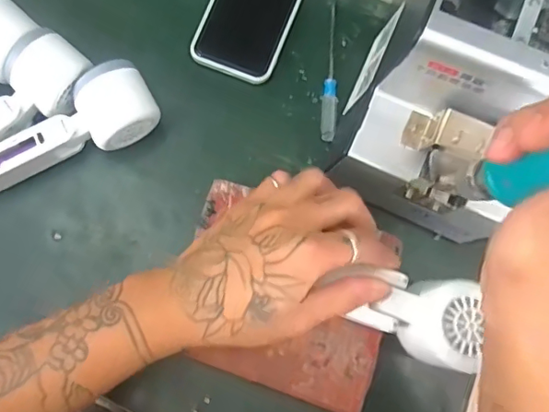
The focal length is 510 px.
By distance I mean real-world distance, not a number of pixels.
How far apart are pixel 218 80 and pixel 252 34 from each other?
0.170 ft

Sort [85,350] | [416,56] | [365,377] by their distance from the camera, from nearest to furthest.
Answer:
1. [85,350]
2. [416,56]
3. [365,377]

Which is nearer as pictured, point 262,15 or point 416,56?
point 416,56

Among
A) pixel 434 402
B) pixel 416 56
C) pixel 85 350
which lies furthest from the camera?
pixel 434 402

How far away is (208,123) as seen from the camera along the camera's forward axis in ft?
1.411

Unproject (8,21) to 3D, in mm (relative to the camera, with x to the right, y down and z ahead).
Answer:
(-217, -152, 377)

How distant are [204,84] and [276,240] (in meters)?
0.184

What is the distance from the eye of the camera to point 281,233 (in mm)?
318

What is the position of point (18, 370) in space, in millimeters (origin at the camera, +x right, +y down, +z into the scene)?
(-153, 100, 288)

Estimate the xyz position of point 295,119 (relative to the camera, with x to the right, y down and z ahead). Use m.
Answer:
(0.015, -0.075, 0.450)

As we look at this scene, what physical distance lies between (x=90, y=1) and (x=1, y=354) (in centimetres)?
31.5

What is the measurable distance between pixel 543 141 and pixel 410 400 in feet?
0.839

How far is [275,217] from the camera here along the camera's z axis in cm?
32.6

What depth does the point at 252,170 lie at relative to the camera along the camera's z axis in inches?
17.14

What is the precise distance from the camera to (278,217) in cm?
32.6

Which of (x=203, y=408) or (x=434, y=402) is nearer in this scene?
(x=203, y=408)

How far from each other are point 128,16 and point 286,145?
0.183m

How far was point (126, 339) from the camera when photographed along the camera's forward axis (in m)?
0.301

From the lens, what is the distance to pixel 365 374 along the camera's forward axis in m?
0.380

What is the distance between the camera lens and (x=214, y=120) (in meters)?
0.431

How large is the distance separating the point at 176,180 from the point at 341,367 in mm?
185

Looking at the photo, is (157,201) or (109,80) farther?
(157,201)

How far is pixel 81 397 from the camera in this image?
0.994ft
